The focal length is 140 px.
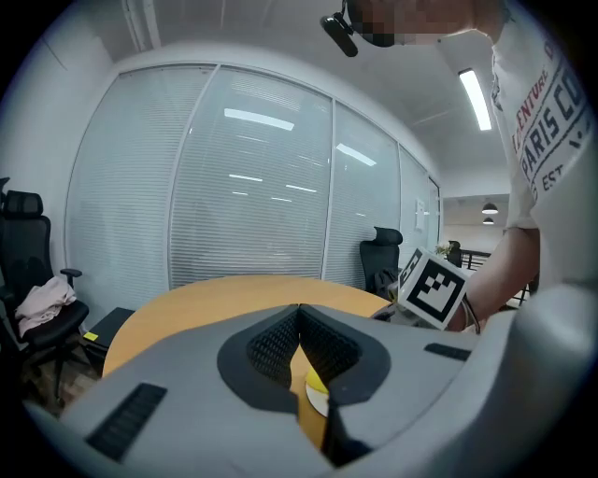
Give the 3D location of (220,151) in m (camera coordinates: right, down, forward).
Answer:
(-0.491, -0.539, 0.742)

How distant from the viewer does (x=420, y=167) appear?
5.728 feet

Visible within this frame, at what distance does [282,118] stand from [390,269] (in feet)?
4.82

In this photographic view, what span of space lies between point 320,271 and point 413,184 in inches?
73.10

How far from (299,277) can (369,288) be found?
1.978 ft

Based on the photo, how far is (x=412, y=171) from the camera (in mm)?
1603

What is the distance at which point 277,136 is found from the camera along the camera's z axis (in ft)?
2.85

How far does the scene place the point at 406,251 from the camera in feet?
5.18

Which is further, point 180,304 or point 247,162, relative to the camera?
point 247,162

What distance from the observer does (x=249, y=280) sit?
75.2cm

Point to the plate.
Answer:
(318,403)

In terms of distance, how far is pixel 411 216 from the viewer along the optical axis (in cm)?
159.6

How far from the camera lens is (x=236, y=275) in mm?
799

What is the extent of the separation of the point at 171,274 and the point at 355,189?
150.5cm

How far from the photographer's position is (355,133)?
1.13m

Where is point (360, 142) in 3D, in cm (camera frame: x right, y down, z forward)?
(59.4, -92.3, 115.6)

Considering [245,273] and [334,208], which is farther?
[334,208]

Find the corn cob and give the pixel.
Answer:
[316,381]

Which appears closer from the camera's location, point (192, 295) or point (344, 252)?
point (192, 295)
